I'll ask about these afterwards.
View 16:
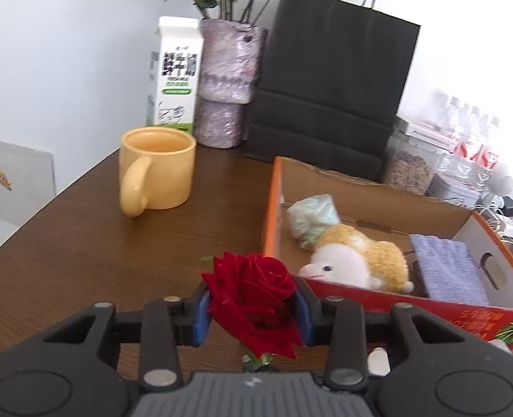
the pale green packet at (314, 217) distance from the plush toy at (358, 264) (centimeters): 9.2
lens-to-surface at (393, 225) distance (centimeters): 44.0
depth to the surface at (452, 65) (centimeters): 54.2
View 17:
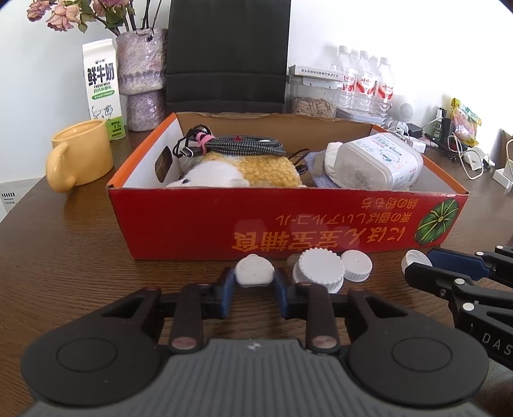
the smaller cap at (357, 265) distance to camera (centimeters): 17.9
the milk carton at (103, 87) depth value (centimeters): 36.3
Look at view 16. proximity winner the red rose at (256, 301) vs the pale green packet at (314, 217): red rose
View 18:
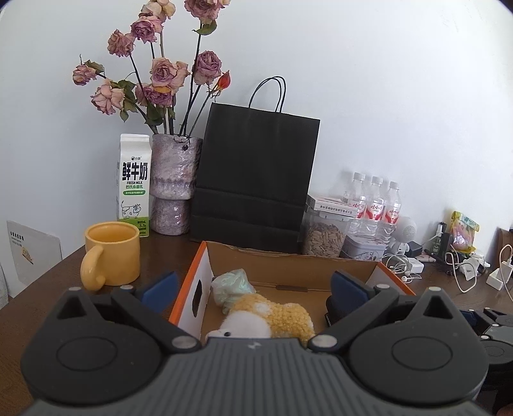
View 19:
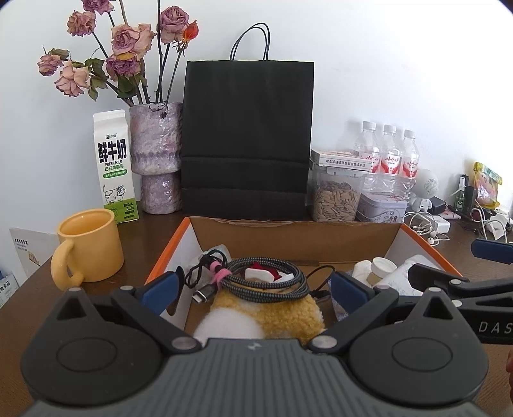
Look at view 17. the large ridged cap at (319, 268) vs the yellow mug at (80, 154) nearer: large ridged cap
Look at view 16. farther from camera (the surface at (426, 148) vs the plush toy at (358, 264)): surface at (426, 148)
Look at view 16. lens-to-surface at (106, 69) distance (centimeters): 63.4
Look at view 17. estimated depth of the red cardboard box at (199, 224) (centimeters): 16.1
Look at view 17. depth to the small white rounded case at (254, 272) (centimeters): 14.9
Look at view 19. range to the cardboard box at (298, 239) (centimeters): 32.9
